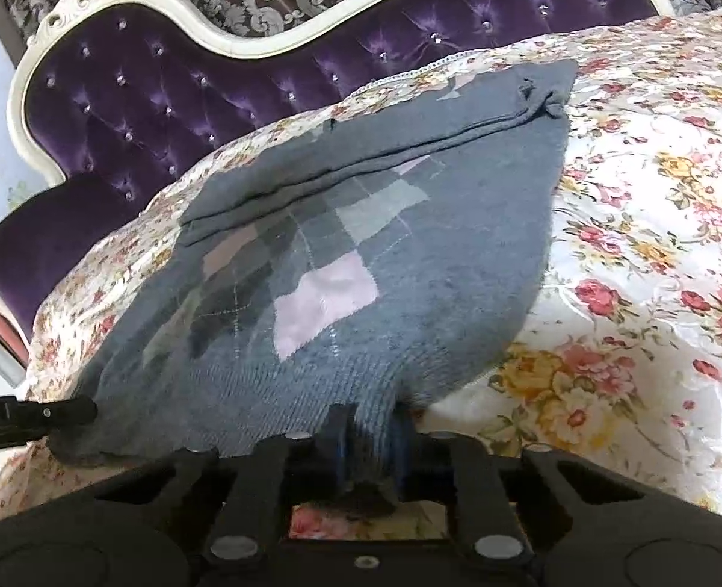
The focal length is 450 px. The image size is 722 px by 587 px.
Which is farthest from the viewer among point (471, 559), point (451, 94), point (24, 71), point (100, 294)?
point (24, 71)

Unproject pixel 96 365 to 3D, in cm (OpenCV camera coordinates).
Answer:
(-21.1, 5.5, 30.8)

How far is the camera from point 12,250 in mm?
619

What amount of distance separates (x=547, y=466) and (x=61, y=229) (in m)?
0.88

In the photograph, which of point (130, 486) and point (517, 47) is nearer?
point (130, 486)

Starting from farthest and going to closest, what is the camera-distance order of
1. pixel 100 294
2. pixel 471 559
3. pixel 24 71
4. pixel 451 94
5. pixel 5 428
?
pixel 24 71, pixel 100 294, pixel 451 94, pixel 5 428, pixel 471 559

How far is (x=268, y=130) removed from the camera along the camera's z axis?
0.68 meters

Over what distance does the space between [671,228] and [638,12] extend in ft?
1.82

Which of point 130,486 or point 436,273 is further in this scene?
point 436,273

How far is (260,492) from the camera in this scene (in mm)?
70

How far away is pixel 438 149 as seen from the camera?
32.9cm

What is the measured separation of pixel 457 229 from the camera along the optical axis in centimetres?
23.0

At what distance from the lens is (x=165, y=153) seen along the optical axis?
81.4 cm

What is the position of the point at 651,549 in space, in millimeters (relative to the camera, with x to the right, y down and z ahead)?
(41, 36, 46)

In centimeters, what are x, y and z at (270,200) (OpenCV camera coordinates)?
(-8.2, -8.4, 39.4)

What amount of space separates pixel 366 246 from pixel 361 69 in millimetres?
559

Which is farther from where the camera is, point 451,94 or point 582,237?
point 451,94

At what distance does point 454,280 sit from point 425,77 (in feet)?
1.53

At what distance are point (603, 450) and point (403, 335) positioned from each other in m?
0.09

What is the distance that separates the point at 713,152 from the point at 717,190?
0.03m

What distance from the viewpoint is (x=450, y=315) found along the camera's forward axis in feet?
0.58

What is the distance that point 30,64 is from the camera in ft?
2.20

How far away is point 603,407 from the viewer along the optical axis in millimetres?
131
